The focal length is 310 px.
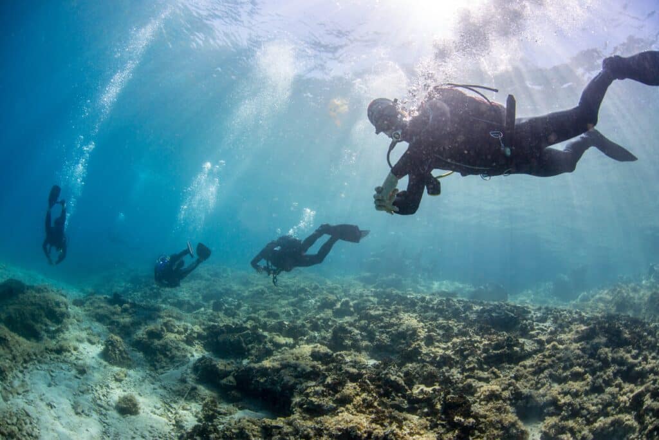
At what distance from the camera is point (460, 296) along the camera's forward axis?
2155cm

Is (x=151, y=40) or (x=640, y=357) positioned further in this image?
(x=151, y=40)

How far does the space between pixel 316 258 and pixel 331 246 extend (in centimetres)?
63

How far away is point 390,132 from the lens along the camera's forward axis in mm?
3672

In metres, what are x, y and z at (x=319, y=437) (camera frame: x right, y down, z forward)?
(-0.09, 1.99, 2.81)

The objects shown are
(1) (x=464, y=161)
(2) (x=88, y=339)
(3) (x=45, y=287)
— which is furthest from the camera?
(3) (x=45, y=287)

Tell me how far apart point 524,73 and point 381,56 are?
8.06 m

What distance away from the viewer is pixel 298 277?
2241cm

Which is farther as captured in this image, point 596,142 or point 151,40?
point 151,40

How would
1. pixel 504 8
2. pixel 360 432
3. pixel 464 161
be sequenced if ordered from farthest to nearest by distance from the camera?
pixel 504 8 > pixel 464 161 > pixel 360 432

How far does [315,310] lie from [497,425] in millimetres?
9469

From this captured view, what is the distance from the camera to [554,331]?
20.8 ft

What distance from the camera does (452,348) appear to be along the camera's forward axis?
532 cm

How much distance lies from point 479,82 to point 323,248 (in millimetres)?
15677

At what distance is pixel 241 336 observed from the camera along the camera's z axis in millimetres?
6926

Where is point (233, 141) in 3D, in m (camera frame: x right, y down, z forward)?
(-11.48, -9.43, 36.75)

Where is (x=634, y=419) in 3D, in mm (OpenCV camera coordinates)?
(2949, 1924, 2961)

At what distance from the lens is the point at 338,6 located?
15992mm

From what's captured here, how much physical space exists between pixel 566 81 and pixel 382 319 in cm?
1819

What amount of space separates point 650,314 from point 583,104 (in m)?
18.7

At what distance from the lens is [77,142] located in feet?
158

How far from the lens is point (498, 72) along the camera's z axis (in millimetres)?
17250

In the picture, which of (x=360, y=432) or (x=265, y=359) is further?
(x=265, y=359)
